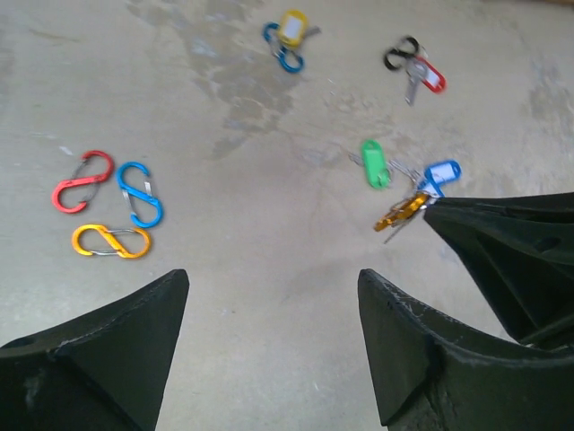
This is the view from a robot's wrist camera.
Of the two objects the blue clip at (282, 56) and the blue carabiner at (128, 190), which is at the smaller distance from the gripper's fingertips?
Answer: The blue carabiner.
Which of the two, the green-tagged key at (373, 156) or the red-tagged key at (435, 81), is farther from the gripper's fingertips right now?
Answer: The red-tagged key.
